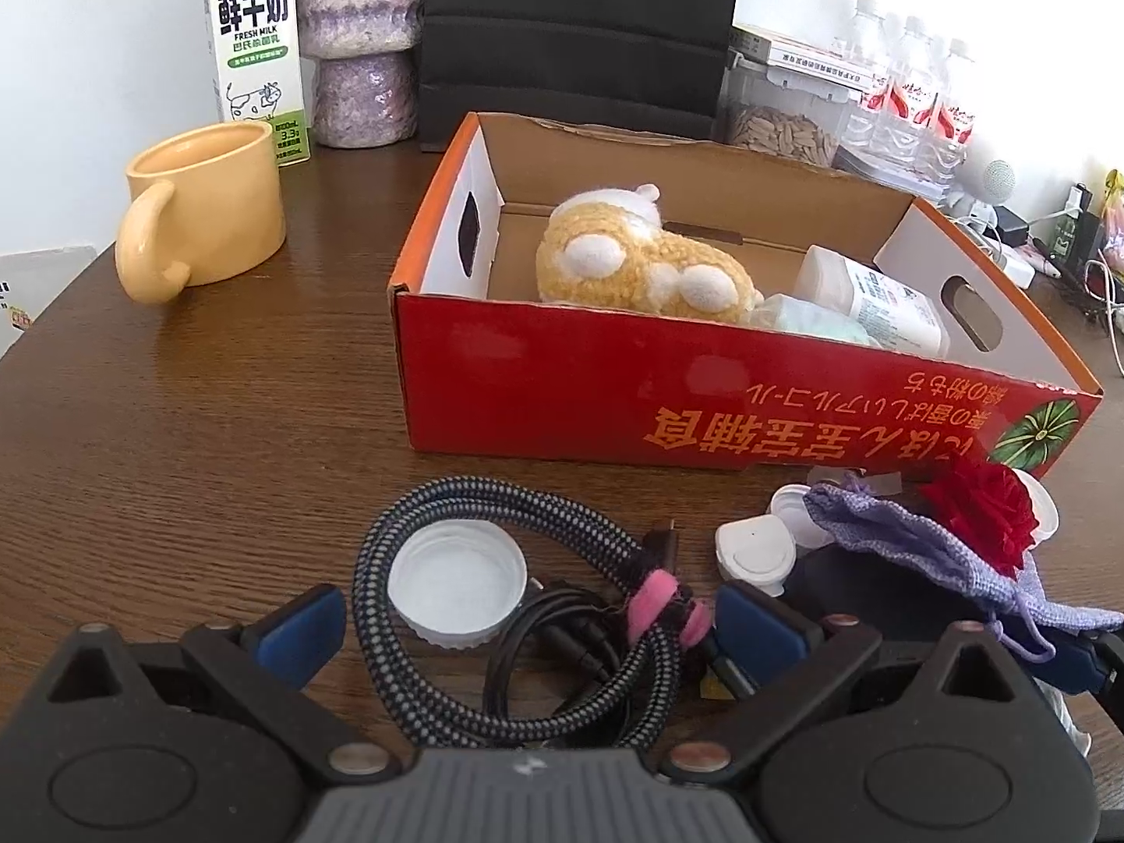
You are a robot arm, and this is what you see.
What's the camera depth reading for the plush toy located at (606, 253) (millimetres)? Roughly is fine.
~234 millimeters

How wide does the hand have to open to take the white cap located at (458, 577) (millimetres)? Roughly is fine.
~36 millimeters

